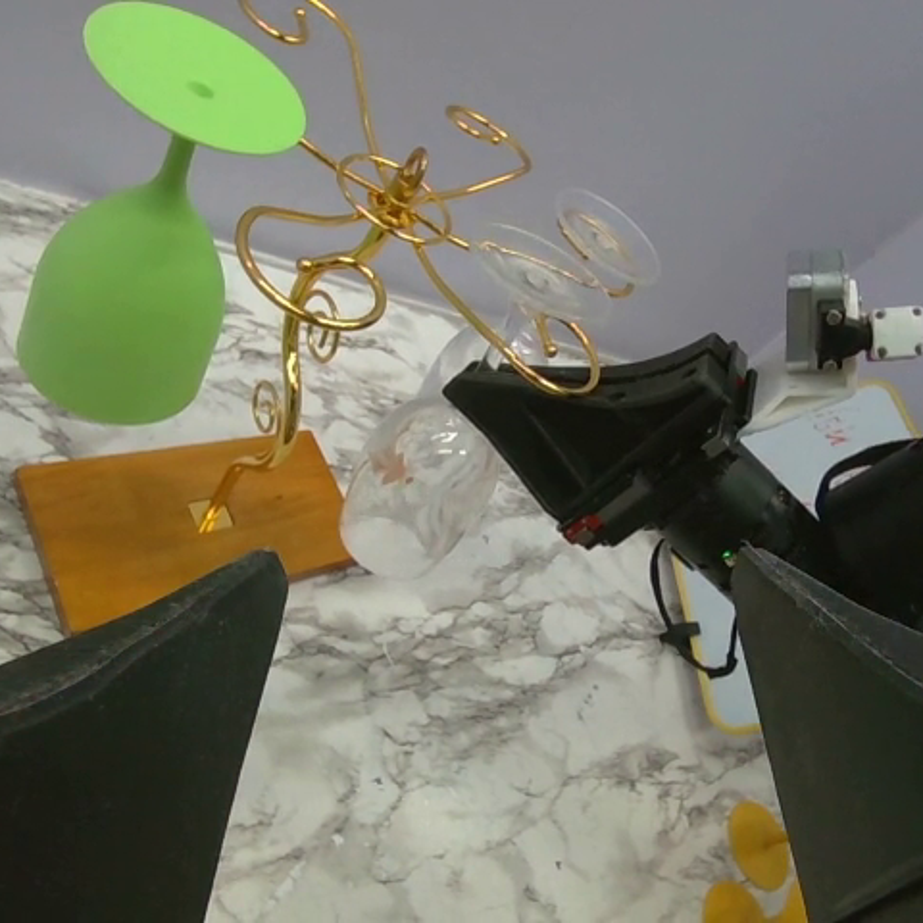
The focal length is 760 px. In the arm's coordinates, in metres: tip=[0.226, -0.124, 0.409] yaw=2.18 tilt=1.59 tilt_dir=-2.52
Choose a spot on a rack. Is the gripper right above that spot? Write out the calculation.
Rack: pixel (383, 193)
Where the gripper would land: (121, 918)
Gap right in the image ≈ -0.027 m, ignoring height (the point only appears right of the landing spot because of the viewpoint)
Gap up in the image ≈ 0.235 m
Image right, in the arm's axes = (cos(yaw), sin(yaw)) = (cos(2.18), sin(2.18)) = (-0.572, 0.820)
Image up, in the arm's axes = (-sin(yaw), cos(yaw)) = (-0.820, -0.572)
Move = gap right × image right + gap up × image up = -0.027 × (-0.572, 0.820) + 0.235 × (-0.820, -0.572) = (-0.177, -0.157) m
New position = tip + move = (0.226, -0.124) + (-0.177, -0.157) = (0.049, -0.281) m
Distance to move = √((-0.177)² + (-0.157)²) = 0.237 m
Lined up (within 0.02 m)? 0.237 ≥ 0.02, so no
